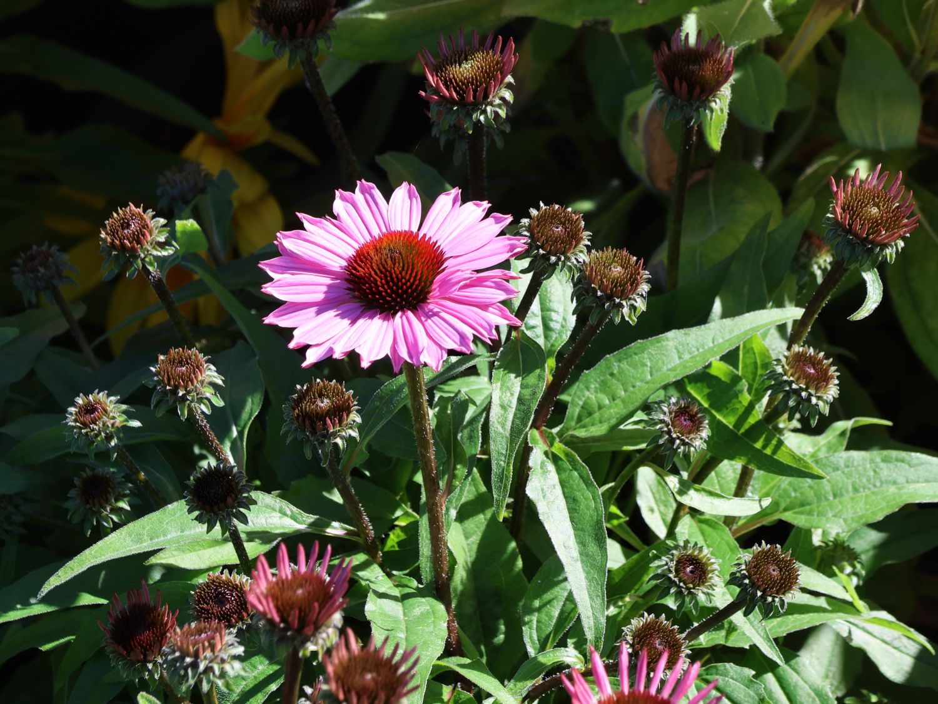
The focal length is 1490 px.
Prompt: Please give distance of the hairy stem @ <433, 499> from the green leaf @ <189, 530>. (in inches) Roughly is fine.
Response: 4 inches

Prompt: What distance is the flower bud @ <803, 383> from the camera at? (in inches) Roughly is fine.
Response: 21 inches

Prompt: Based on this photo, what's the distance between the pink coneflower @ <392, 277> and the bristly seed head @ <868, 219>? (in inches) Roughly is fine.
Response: 7 inches

